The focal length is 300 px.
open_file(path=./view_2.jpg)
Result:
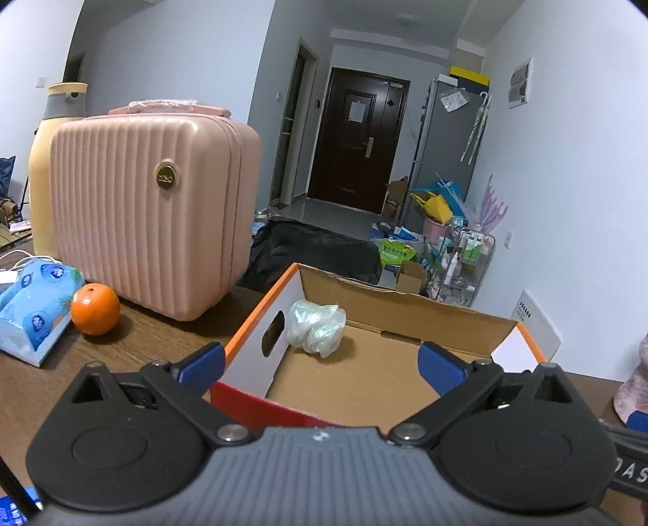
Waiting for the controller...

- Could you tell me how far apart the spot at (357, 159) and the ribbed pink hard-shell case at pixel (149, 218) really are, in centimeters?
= 438.9
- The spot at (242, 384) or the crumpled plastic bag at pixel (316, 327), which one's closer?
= spot at (242, 384)
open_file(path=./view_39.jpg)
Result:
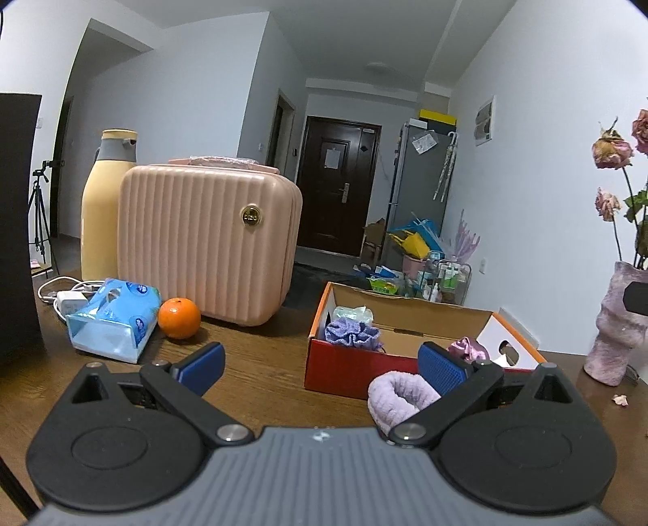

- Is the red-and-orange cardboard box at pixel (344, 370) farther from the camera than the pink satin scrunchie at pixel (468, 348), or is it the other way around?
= pink satin scrunchie
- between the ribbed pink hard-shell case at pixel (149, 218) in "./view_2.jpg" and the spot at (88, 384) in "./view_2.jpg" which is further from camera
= ribbed pink hard-shell case at pixel (149, 218) in "./view_2.jpg"
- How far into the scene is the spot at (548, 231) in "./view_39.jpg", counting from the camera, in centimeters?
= 102.7
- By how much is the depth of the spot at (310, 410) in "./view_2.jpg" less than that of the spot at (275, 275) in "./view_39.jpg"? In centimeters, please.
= 16.9
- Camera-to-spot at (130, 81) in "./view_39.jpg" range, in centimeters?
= 238.1
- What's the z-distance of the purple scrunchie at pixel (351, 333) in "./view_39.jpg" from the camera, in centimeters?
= 31.0
